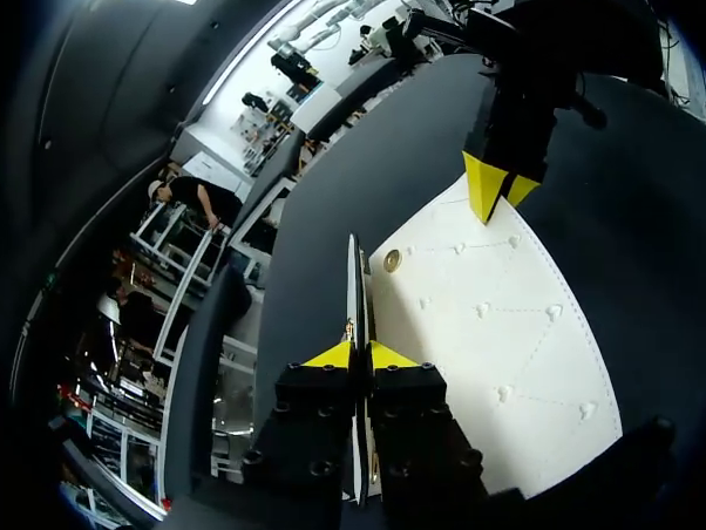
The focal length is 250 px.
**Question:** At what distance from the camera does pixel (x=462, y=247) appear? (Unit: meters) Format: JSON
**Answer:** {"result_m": 0.146}

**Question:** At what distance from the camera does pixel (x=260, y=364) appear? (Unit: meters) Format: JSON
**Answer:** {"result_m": 0.382}

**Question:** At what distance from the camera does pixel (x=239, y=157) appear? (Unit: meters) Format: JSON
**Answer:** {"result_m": 5.288}

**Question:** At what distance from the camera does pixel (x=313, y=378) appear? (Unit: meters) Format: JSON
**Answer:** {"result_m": 0.084}

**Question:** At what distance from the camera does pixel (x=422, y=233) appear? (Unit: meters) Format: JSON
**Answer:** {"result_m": 0.178}

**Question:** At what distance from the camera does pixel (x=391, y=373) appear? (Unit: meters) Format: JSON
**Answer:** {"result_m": 0.087}

